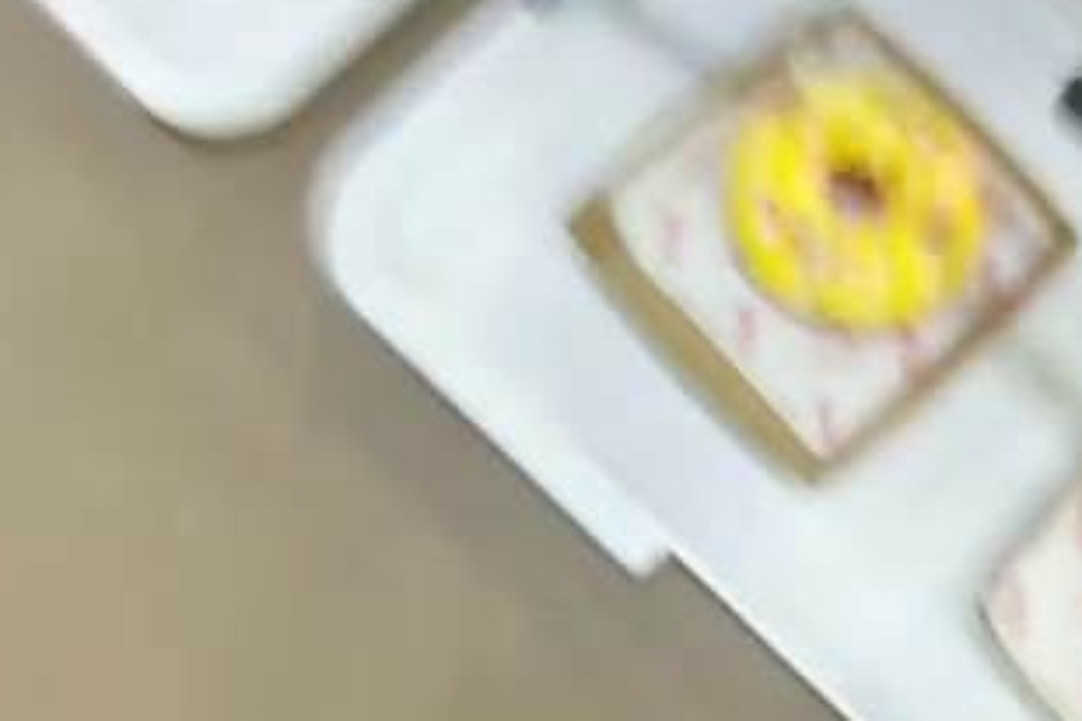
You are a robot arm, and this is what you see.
The estimated width of the donut at 856,180 is 91 mm.
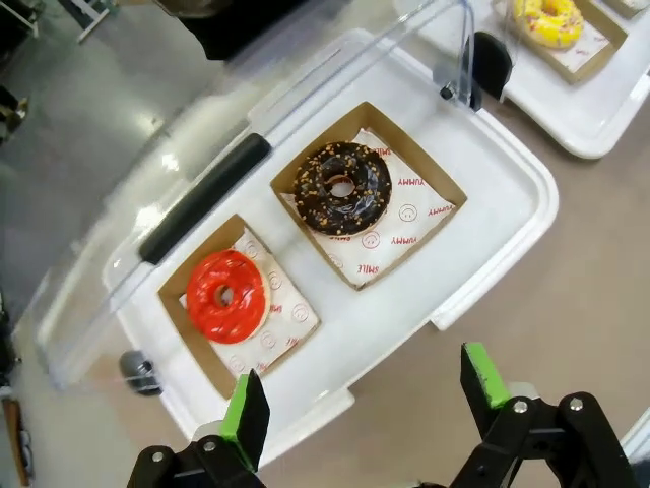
The estimated width of the chocolate donut at 330,214 is 89 mm.
